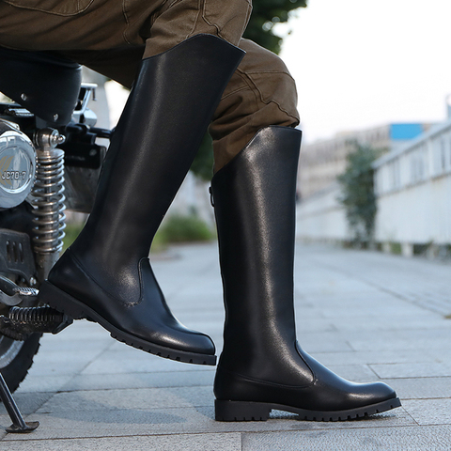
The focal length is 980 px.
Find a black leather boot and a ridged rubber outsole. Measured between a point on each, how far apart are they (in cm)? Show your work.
Black leather boot: at (145, 201), depth ≈ 148.6 cm
Ridged rubber outsole: at (304, 414), depth ≈ 159.6 cm
Gap across the image ≈ 42.6 cm
Depth gap = 159.6 − 148.6 = 11.0 cm
Total distance = √(gap across the image² + depth gap²) = √(42.6² + 11.0²) = 44.0 cm
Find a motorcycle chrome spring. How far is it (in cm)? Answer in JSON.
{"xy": [49, 200], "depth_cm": 177.0}
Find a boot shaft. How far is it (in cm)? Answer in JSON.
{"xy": [258, 244], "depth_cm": 160.2}
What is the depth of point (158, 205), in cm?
149.9
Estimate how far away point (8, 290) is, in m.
1.62
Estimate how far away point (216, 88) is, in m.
1.51
